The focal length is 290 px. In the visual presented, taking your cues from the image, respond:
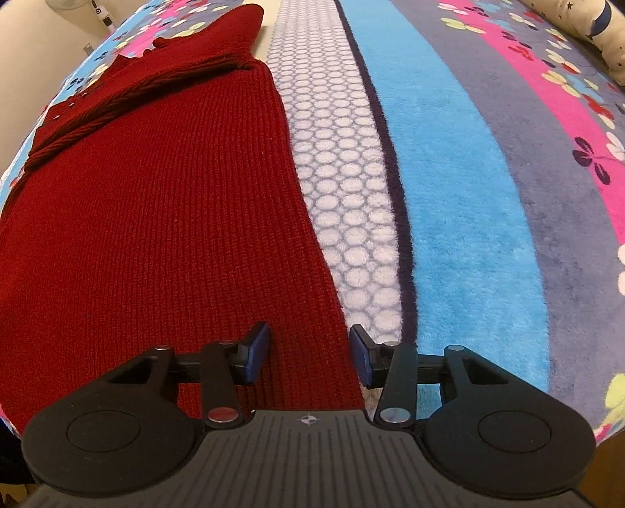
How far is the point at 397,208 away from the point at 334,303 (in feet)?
0.29

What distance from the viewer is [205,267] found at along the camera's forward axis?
16.2cm

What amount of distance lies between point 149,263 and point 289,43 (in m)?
0.34

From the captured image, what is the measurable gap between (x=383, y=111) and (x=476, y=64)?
0.617 feet

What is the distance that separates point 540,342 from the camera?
145 mm

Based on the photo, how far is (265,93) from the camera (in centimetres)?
24.2

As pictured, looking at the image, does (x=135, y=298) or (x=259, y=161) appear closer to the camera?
(x=135, y=298)

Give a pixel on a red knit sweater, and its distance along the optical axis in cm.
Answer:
(164, 218), 19.4 cm

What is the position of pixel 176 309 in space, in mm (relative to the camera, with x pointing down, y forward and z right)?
(26, 154, -77)

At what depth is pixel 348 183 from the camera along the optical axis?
0.20 meters

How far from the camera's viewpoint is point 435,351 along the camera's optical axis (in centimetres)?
15.6

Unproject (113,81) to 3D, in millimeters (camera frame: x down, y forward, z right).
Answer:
(-276, 306, -304)

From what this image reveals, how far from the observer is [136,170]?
0.747ft

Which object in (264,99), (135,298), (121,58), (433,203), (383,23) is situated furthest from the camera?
(121,58)

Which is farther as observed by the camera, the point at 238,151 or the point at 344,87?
the point at 344,87

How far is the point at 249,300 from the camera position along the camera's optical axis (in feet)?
0.50

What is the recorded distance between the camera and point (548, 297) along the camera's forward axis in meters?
0.15

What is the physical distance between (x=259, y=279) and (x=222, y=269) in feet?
0.08
